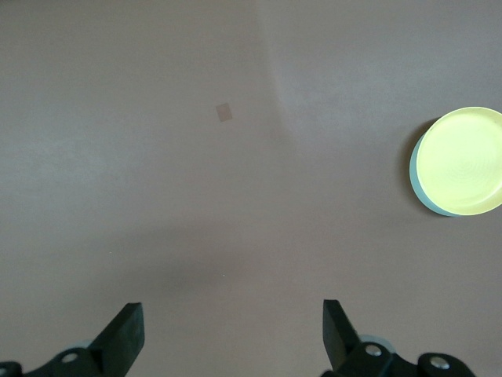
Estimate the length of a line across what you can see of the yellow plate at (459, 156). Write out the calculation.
Real size ~ 18.6 cm
Edge pixels: (459, 109), (459, 214)
Size in the image = 214 - 109 = 105 px
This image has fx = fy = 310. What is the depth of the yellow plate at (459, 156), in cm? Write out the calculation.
Distance = focal length * real size / size in the image = 310 * 18.6 / 105 = 54.9 cm
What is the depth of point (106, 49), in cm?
54.3
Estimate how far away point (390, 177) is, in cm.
55.7
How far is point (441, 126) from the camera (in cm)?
53.7
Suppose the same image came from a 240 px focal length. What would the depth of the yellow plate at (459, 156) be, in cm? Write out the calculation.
Distance = focal length * real size / size in the image = 240 * 18.6 / 105 = 42.5 cm
